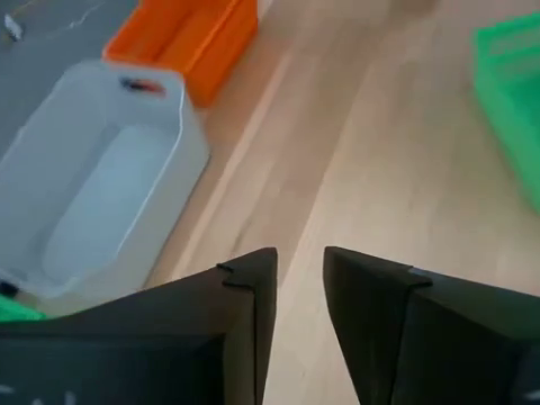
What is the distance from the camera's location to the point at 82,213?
355mm

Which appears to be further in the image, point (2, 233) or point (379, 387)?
point (2, 233)

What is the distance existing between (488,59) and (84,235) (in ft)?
1.226

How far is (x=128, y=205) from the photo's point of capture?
349mm

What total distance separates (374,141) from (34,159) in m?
0.317

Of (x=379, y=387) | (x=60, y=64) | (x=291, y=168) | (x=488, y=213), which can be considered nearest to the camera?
(x=379, y=387)

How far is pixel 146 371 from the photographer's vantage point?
3.5cm

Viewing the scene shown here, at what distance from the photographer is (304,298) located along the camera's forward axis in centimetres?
26.8

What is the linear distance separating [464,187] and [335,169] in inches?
3.97

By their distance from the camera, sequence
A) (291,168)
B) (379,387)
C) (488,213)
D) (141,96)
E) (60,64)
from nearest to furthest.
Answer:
(379,387)
(488,213)
(291,168)
(141,96)
(60,64)

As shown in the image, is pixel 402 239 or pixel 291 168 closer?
pixel 402 239

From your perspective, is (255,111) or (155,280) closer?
(155,280)

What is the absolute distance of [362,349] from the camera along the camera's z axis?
7.8 centimetres

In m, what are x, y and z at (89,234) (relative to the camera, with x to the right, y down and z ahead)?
(-0.171, 0.030, 0.341)

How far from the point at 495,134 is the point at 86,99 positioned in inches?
15.33

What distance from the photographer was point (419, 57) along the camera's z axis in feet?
1.166

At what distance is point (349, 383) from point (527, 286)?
13.4 cm

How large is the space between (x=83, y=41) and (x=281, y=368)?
207.7 cm

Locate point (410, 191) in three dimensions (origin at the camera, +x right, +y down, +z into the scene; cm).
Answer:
(11.1, -0.8, 29.1)

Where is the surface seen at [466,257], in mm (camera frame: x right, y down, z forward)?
(139, 39, 258)

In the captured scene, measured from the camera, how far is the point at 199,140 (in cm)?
33.1

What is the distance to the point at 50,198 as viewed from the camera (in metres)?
0.363

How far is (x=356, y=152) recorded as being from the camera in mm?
320
